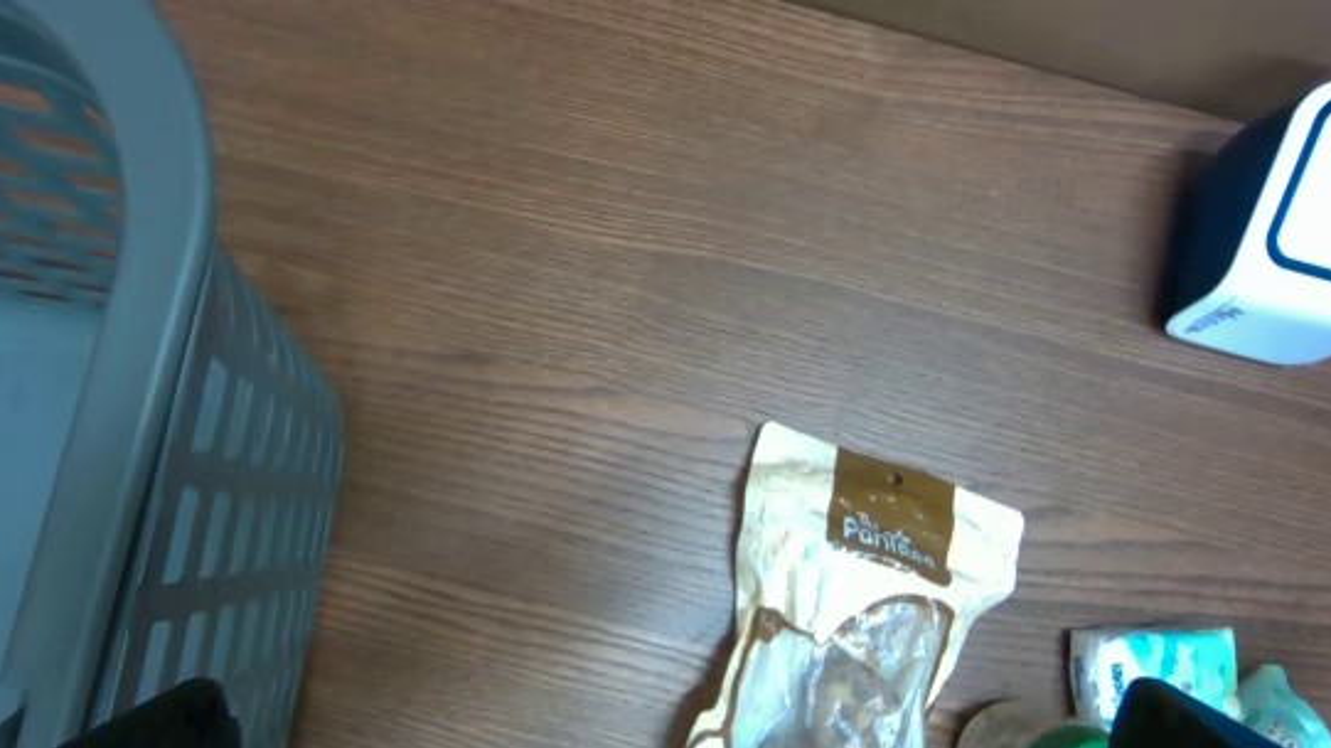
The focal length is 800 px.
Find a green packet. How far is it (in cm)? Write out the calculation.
Position in the image: (1115, 653)
Edges: (1071, 680), (1235, 673)
Apparent span = √((1235 - 1071)² + (680 - 673)²) = 164 px
Real span ≈ 7.9 cm
Distance from the camera = focal length · real span / apparent span = 800 · 7.9 / 164 = 38.5 cm
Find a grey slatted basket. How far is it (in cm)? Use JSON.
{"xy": [94, 419], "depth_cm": 15.4}
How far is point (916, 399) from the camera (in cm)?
45.0
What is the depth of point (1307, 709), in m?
0.42
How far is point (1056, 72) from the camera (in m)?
0.48
